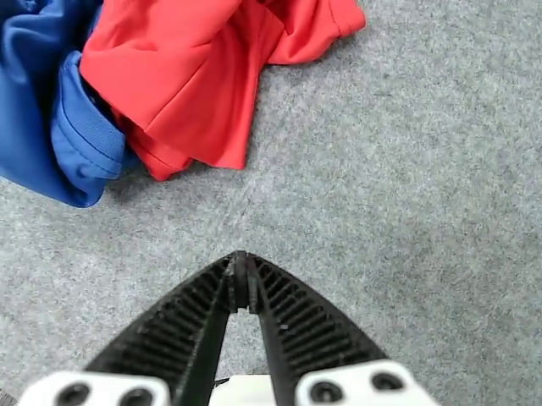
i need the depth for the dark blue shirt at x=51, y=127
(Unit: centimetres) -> 21.5 cm from the camera.
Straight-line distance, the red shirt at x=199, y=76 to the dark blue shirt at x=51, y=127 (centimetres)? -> roughly 8.7 cm
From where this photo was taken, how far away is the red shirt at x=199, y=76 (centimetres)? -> It's 21.7 cm away.
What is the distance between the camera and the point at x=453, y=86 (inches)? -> It's about 10.6 in away.
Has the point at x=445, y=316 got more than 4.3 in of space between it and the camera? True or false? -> true
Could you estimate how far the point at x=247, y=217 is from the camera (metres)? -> Somewhere near 0.269 m.
